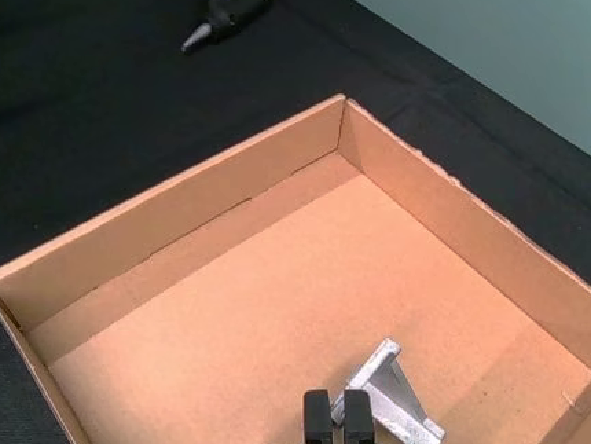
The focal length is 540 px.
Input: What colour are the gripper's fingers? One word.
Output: Black
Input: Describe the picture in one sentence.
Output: A gripper with two black fingers is over a silvery metal bracket in an open cardboard box, which sits on a dark cloth with a dark, pointed tool lying behind it.
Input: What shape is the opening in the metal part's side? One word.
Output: Triangular
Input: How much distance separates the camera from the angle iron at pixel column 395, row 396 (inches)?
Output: Depth: 7.1 inches.
